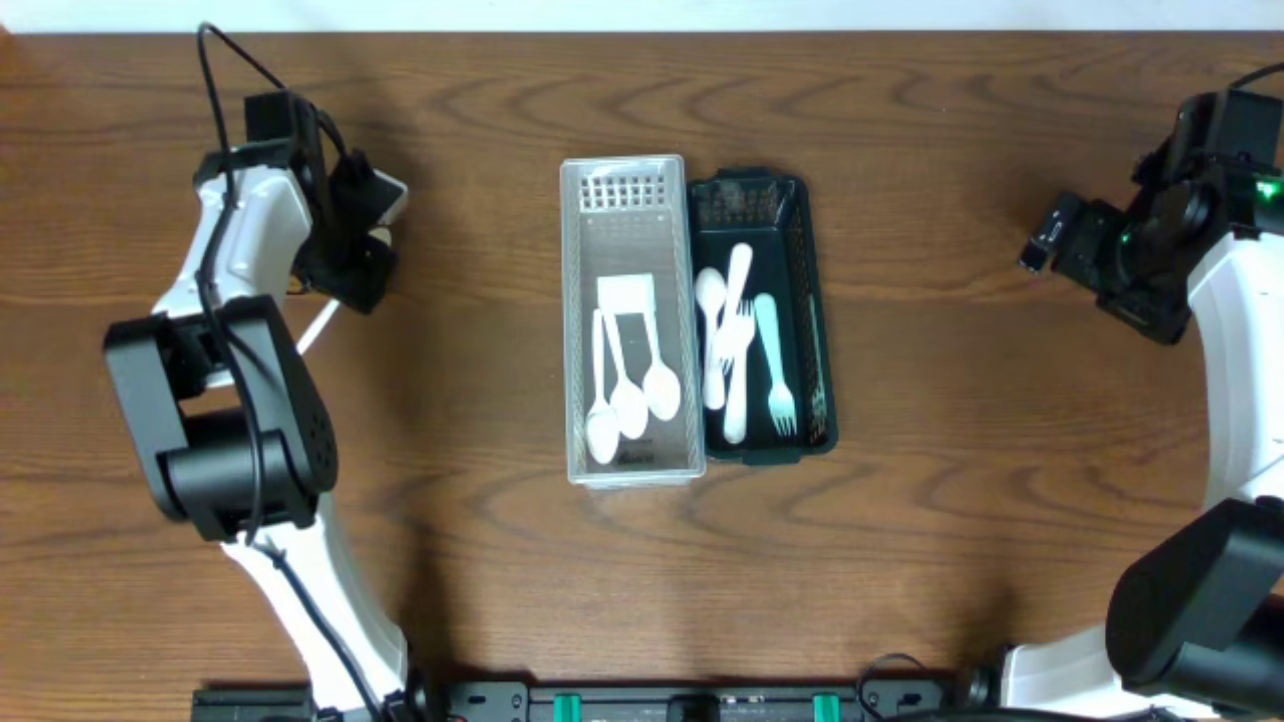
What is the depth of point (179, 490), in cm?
52.1
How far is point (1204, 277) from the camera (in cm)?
53.2
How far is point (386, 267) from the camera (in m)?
0.88
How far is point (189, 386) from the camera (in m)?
0.55
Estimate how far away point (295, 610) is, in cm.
59.5
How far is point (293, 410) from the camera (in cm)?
52.0
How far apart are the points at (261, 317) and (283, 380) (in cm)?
3.6
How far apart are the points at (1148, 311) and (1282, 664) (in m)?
0.33
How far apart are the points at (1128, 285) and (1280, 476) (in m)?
0.27
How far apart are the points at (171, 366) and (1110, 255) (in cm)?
64.9
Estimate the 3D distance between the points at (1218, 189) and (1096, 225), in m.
0.17
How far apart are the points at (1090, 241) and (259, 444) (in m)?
0.61
